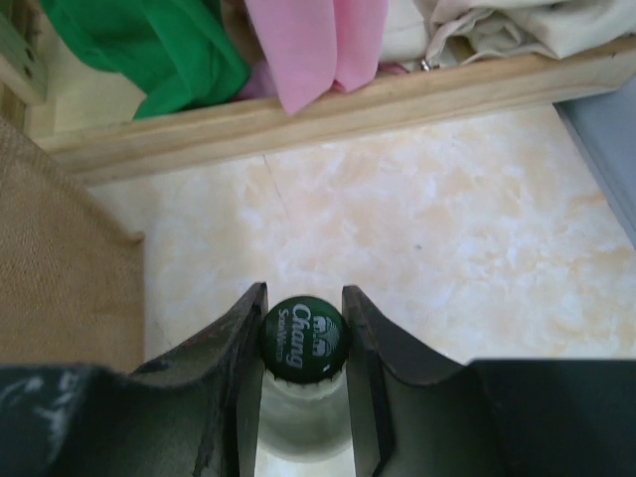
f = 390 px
Determine whether pixel (526, 167) or pixel (53, 356) is closer to the camera. Answer: pixel (53, 356)
Compare the depth of pixel (287, 82) and pixel (287, 143); which is closer to the camera? Answer: pixel (287, 82)
Range to pixel (397, 71)? Answer: 0.353 metres
What's the distance to pixel (607, 224) from the camera position? Answer: 0.314 metres
Checking: how far is pixel (387, 140) from my camera right now? Answer: 0.345 metres
How much distance lies between pixel (287, 143) and pixel (53, 356), point to point? Answer: 0.225 metres
